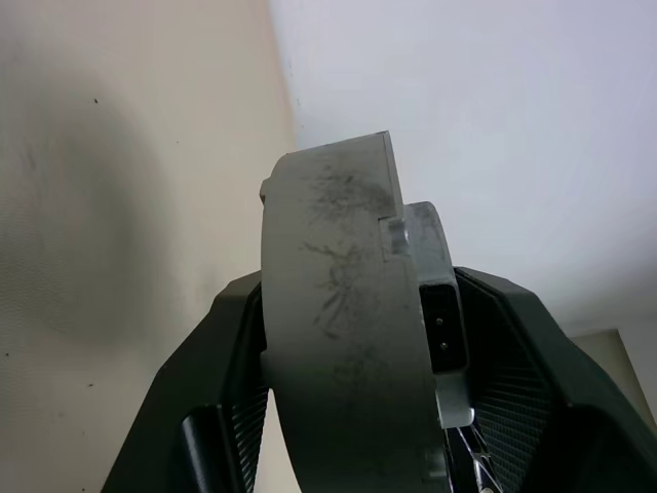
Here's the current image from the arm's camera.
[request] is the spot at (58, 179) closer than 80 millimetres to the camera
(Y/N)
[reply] N.
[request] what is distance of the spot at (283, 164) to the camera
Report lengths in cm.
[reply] 9.4 centimetres.
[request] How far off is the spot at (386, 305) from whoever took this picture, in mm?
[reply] 69 millimetres.
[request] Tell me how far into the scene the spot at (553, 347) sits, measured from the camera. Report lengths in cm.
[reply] 6.3 centimetres.
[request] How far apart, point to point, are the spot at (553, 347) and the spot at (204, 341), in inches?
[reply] 2.2 inches.
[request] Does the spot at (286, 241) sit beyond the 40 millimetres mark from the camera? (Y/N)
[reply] Y.
